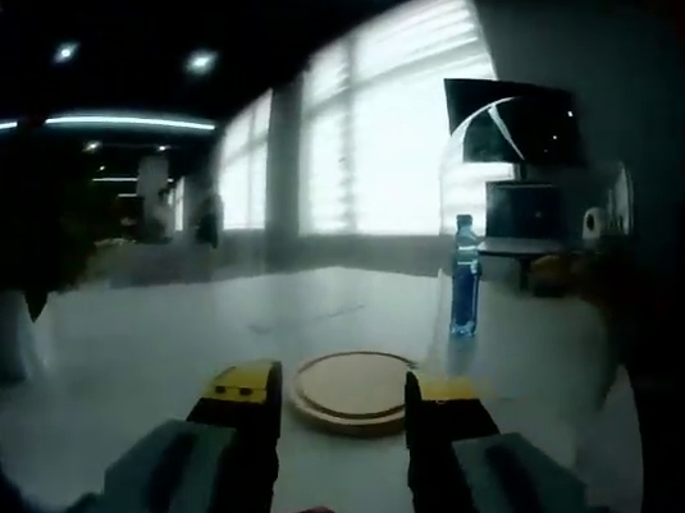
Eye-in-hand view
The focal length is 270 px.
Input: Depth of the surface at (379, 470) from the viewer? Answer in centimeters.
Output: Maybe 16.7 cm.
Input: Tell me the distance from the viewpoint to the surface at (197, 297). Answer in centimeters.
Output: Its depth is about 78.8 cm.
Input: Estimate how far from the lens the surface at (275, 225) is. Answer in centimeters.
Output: Looks like 270.6 cm.
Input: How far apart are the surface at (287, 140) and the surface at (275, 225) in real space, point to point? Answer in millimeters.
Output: Close to 887 mm.
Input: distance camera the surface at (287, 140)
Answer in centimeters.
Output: It's roughly 252.9 cm from the lens.
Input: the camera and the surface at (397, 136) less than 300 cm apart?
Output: Yes
